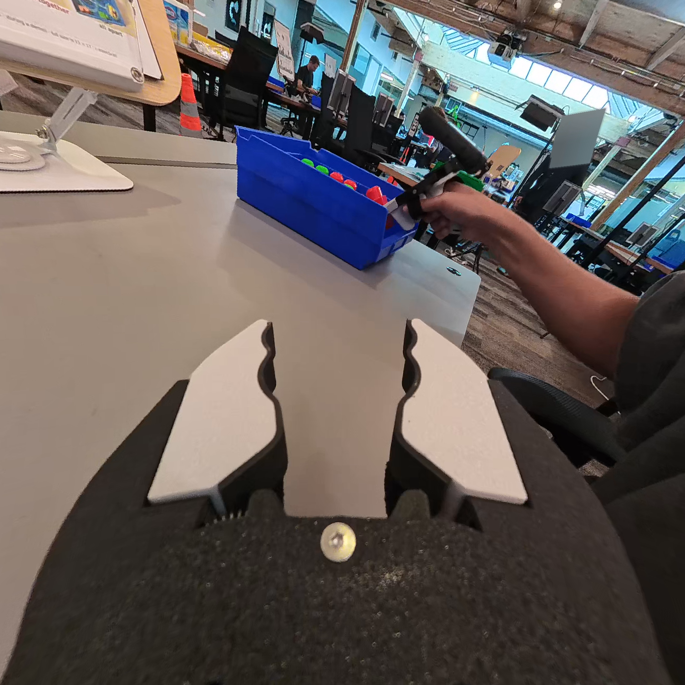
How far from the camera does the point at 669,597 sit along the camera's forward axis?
16.6 cm

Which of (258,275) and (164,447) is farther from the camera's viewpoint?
(258,275)

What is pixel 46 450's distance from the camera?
0.152m

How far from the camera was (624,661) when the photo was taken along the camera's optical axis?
4.0 centimetres

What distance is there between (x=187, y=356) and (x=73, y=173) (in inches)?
13.47

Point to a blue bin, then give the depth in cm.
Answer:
(315, 211), 44.6 cm

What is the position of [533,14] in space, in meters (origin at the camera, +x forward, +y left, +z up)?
(4.840, -3.211, 5.530)

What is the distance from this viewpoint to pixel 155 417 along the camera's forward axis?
77mm

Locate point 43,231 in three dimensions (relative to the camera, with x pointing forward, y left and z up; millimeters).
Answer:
(272, 283, 105)

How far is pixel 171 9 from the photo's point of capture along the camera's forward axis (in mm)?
1905

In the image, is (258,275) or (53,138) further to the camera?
(53,138)

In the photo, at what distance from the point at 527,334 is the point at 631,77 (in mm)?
5758

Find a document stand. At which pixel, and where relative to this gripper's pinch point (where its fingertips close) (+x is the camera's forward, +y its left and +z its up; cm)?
(163, 71), offset (20.3, 21.5, 31.6)

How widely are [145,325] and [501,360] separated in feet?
6.992

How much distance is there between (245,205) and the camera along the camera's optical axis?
49.4 centimetres

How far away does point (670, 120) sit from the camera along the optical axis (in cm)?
484.2

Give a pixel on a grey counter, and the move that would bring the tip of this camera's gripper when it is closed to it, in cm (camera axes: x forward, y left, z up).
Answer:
(111, 296), offset (10.0, 19.5, 2.9)

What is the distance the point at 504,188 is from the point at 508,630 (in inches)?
180.18

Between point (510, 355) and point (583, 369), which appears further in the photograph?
point (583, 369)

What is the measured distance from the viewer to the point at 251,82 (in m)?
2.497
